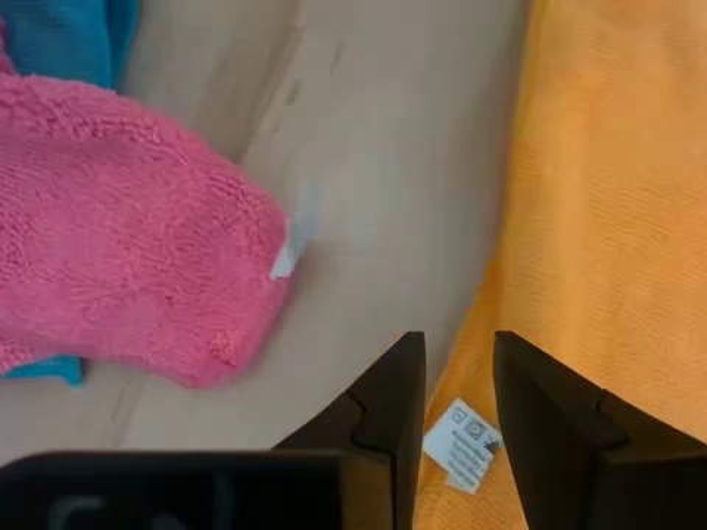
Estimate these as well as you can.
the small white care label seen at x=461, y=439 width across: 0.9 in
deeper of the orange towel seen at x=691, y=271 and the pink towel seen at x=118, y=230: The orange towel
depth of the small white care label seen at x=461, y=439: 6.2 in
